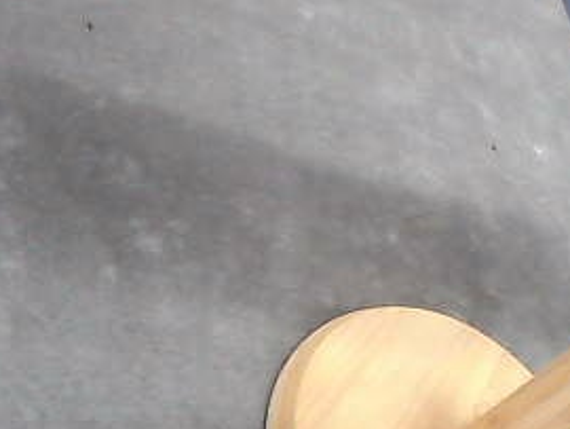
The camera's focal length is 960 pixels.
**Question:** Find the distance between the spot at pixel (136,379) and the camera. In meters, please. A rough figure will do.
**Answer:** 0.34 m

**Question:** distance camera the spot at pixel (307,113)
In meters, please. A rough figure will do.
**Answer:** 0.48 m

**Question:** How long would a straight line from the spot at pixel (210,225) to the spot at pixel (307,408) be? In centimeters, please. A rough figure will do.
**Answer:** 9 cm

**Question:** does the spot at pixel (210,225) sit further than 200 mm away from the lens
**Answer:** Yes

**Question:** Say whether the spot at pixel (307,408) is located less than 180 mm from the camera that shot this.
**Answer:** No

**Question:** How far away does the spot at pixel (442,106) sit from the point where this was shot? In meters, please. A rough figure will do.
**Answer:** 0.54 m

